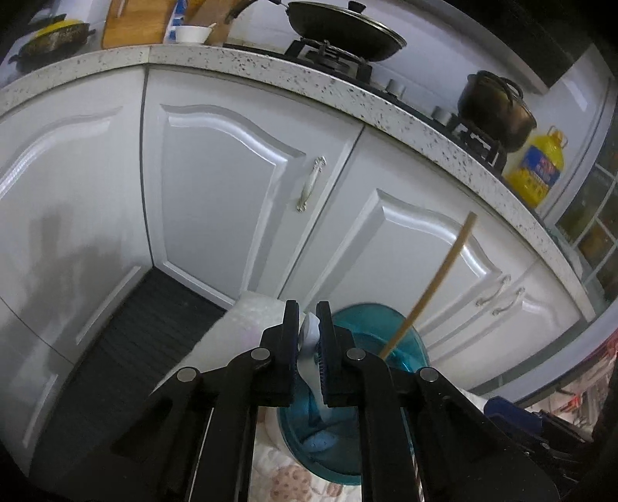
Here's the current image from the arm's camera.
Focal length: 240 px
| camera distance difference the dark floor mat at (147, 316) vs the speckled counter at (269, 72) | 368 mm. |
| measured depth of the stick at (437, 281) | 144 mm. |
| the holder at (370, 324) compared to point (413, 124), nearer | The holder at (370, 324). |
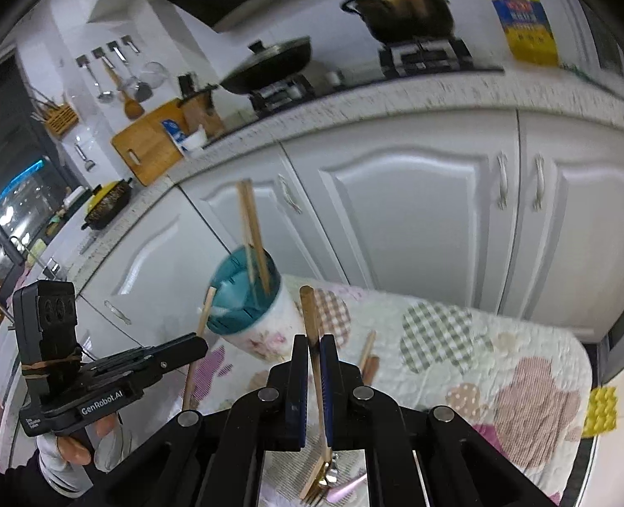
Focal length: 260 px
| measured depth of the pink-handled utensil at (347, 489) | 189 mm. |
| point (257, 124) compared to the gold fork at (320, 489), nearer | The gold fork at (320, 489). |
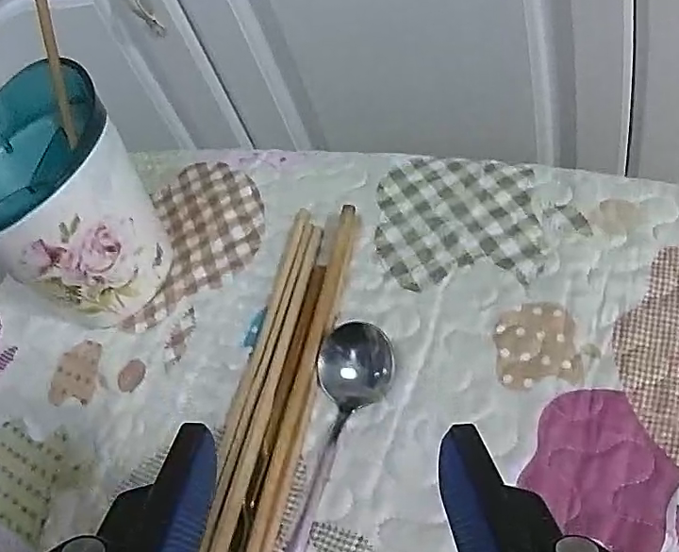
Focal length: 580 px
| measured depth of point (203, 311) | 347 mm. |
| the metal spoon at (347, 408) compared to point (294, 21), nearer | The metal spoon at (347, 408). |
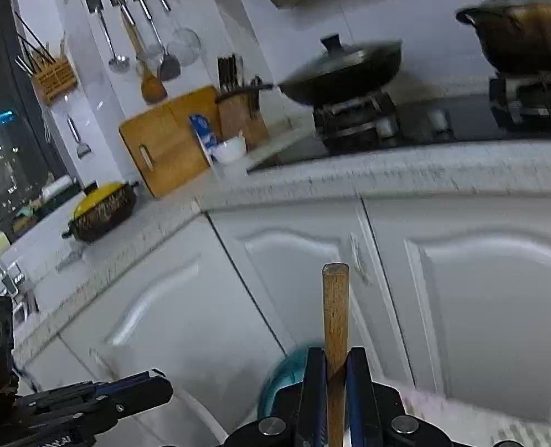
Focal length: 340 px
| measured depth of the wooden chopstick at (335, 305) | 115 mm. |
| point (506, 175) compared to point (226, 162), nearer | Point (506, 175). |
